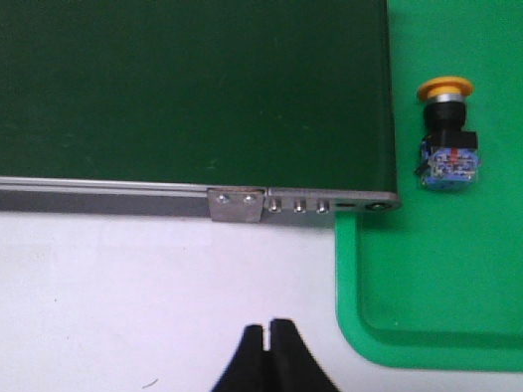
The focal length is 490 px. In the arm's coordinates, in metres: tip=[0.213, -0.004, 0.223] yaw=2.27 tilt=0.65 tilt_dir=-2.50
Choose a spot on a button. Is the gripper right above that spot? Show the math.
Button: pixel (447, 136)
Where the gripper would land: (262, 369)
Error right in the image: about 0.128 m
Error up in the image: about 0.149 m
Image right, in the arm's axes = (cos(yaw), sin(yaw)) = (cos(2.27), sin(2.27)) = (-0.644, 0.765)
Image up, in the arm's axes = (-sin(yaw), cos(yaw)) = (-0.765, -0.644)
Move = error right * image right + error up * image up = 0.128 * (-0.644, 0.765) + 0.149 * (-0.765, -0.644) = (-0.196, 0.002) m
New position = tip + move = (0.213, -0.004) + (-0.196, 0.002) = (0.017, -0.002) m
Distance to move = sqrt((-0.196)^2 + 0.002^2) = 0.196 m
Lined up (within 0.02 m)? 0.196 >= 0.02, so no
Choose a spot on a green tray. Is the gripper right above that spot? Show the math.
Green tray: pixel (467, 297)
Where the gripper would land: (262, 369)
Error right in the image: about 0.142 m
Error up in the image: about 0.046 m
Image right, in the arm's axes = (cos(yaw), sin(yaw)) = (cos(2.27), sin(2.27)) = (-0.644, 0.765)
Image up, in the arm's axes = (-sin(yaw), cos(yaw)) = (-0.765, -0.644)
Move = error right * image right + error up * image up = 0.142 * (-0.644, 0.765) + 0.046 * (-0.765, -0.644) = (-0.127, 0.079) m
New position = tip + move = (0.213, -0.004) + (-0.127, 0.079) = (0.086, 0.075) m
Distance to move = sqrt((-0.127)^2 + 0.079^2) = 0.150 m
Lined up (within 0.02 m)? 0.150 >= 0.02, so no
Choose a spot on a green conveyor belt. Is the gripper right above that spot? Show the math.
Green conveyor belt: pixel (169, 90)
Where the gripper would land: (262, 369)
Error right in the image: about -0.053 m
Error up in the image: about 0.158 m
Image right, in the arm's axes = (cos(yaw), sin(yaw)) = (cos(2.27), sin(2.27)) = (-0.644, 0.765)
Image up, in the arm's axes = (-sin(yaw), cos(yaw)) = (-0.765, -0.644)
Move = error right * image right + error up * image up = -0.053 * (-0.644, 0.765) + 0.158 * (-0.765, -0.644) = (-0.087, -0.142) m
New position = tip + move = (0.213, -0.004) + (-0.087, -0.142) = (0.126, -0.146) m
Distance to move = sqrt((-0.087)^2 + (-0.142)^2) = 0.167 m
Lined up (within 0.02 m)? 0.167 >= 0.02, so no
